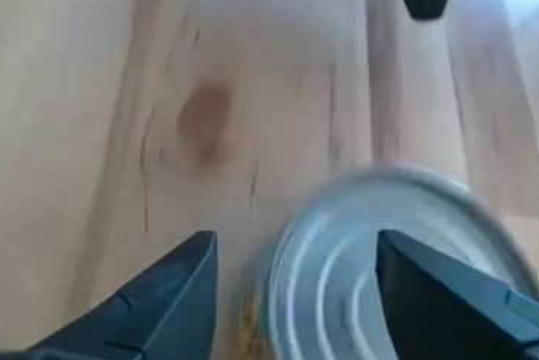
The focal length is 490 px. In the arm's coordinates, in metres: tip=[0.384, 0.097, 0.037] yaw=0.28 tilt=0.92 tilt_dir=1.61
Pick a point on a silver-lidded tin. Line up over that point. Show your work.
Silver-lidded tin: pixel (316, 354)
Where the gripper would land: (248, 296)
Offset right in the picture: about 0.022 m
Offset up in the picture: about -0.016 m
Picture right, in the arm's axes = (cos(yaw), sin(yaw)) = (cos(0.28), sin(0.28)) = (0.961, 0.276)
Picture up, in the arm's axes = (-sin(yaw), cos(yaw)) = (-0.276, 0.961)
Move = offset right * picture right + offset up * picture up = 0.022 * (0.961, 0.276) + (-0.016) * (-0.276, 0.961) = (0.026, -0.009) m
Target = tip + move = (0.384, 0.097) + (0.026, -0.009) = (0.410, 0.088) m
Distance to move = sqrt(0.026^2 + (-0.009)^2) = 0.028 m
Lined up already (within 0.02 m)? 0.028 >= 0.02, so no
